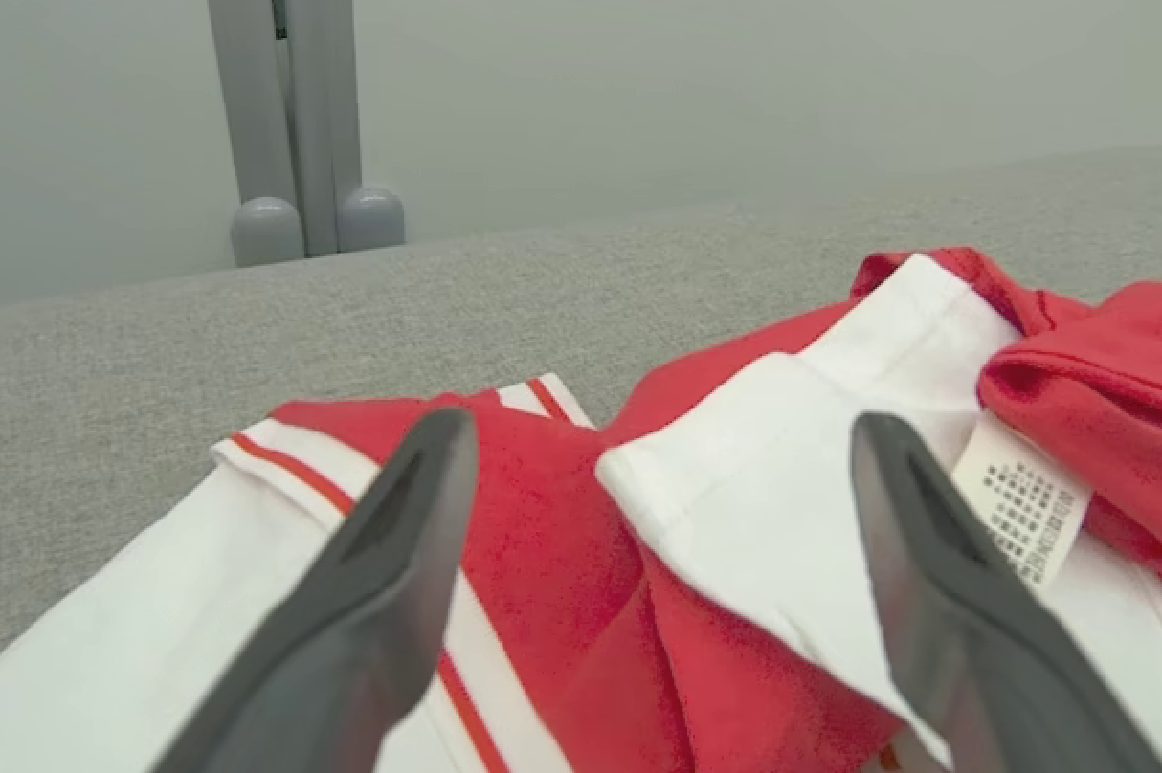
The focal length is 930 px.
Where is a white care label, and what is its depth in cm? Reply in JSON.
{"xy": [1028, 498], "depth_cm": 17.6}
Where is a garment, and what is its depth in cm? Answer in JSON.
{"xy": [646, 718], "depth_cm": 16.1}
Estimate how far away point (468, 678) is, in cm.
17.8
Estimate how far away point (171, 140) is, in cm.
53.0
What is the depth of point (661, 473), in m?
0.168
